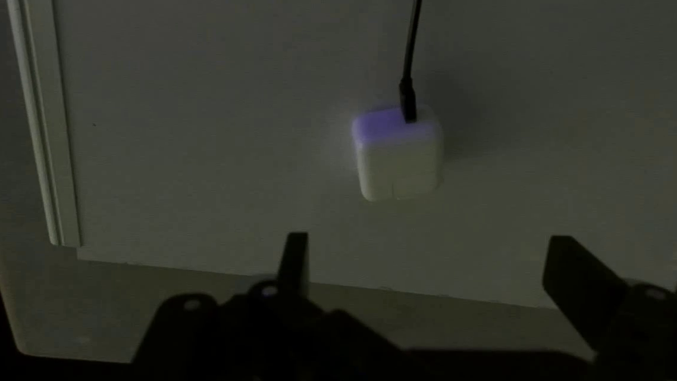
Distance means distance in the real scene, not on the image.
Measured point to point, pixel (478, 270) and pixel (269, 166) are 19 cm apart.
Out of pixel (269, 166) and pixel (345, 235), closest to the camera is pixel (269, 166).
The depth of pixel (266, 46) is 21 cm.
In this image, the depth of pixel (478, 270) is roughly 35 cm.
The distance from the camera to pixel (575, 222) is 32 cm.
